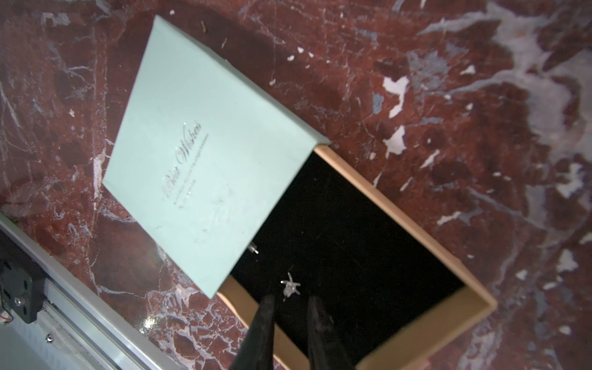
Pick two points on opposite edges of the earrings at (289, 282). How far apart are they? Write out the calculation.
Actual span: about 1.1 cm
Edge pixels: (288, 272), (292, 294)
Apparent span = sqrt((292 - 288)^2 + (294 - 272)^2) = 22 px
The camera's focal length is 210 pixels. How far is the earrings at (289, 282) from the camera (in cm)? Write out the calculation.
Depth = focal length * actual span / apparent span = 210 * 1.1 / 22 = 10.5 cm
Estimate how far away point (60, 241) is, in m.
0.21
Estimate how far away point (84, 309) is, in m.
0.21
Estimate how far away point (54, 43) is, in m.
0.17
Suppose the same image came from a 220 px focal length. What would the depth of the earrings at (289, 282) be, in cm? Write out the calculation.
Depth = focal length * actual span / apparent span = 220 * 1.1 / 22 = 11.0 cm
